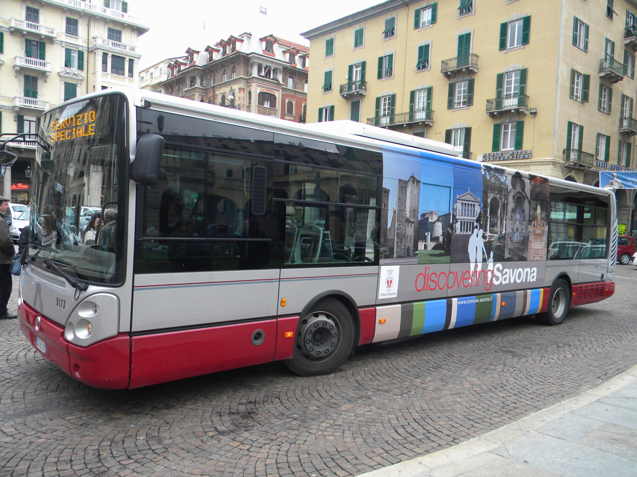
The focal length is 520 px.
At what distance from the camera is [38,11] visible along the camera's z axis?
41.6 meters

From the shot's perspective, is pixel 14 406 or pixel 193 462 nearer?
pixel 193 462

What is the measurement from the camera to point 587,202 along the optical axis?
33.3 ft

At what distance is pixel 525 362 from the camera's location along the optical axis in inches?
267

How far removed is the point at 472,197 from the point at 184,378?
15.5 ft

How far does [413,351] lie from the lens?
23.4 feet

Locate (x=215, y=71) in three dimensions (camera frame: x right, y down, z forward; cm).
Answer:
(-1192, -1943, 6012)

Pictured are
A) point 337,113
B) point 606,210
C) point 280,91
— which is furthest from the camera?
point 280,91

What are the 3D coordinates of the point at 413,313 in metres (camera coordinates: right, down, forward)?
(1.22, 0.97, 6.66)

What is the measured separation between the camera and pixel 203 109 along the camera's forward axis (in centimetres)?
463

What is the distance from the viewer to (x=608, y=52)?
1284 inches

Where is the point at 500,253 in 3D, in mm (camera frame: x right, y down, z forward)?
(2828, 239, 8039)

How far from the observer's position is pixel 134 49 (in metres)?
45.7

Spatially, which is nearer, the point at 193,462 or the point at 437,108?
the point at 193,462

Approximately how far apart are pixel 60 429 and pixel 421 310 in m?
4.36

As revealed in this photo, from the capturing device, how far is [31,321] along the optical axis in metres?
4.87

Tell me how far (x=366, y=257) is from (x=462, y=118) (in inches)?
1130

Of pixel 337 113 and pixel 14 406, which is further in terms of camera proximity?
pixel 337 113

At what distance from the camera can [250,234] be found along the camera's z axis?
4.97 meters

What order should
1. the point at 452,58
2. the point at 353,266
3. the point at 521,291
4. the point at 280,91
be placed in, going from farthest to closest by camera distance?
the point at 280,91 → the point at 452,58 → the point at 521,291 → the point at 353,266

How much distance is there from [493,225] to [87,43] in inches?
1761

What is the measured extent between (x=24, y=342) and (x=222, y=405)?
323 cm

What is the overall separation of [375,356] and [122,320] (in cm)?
360
